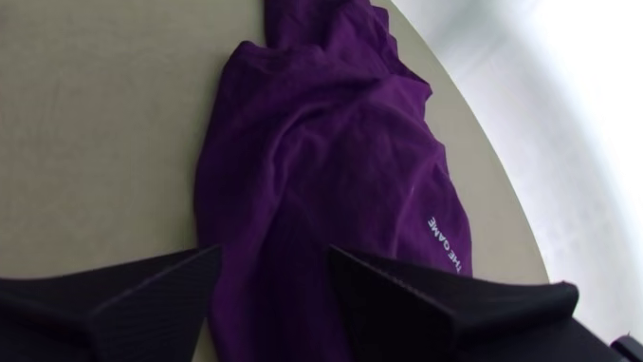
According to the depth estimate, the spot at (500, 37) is 48.5 cm from the camera.
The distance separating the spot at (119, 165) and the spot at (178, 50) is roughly 12.1 cm.
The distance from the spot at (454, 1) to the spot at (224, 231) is 62.1 cm.
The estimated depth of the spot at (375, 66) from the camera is 32.4 cm.
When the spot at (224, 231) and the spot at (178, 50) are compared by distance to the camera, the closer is the spot at (224, 231).
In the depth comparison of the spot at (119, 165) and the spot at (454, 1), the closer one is the spot at (119, 165).
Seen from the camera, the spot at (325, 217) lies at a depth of 17.5 cm.
